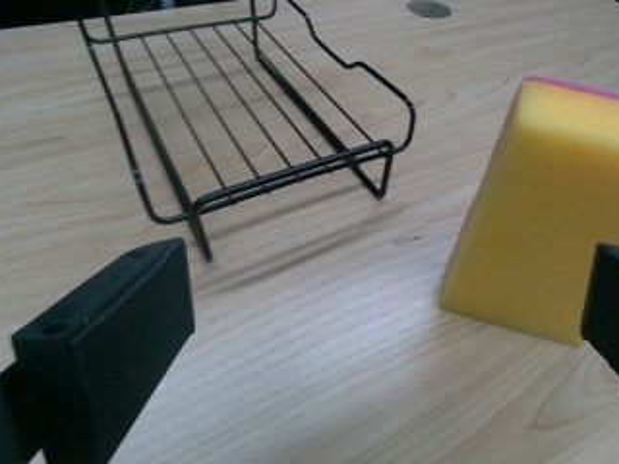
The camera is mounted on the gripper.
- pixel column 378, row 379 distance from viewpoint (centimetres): 18
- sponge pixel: column 583, row 203
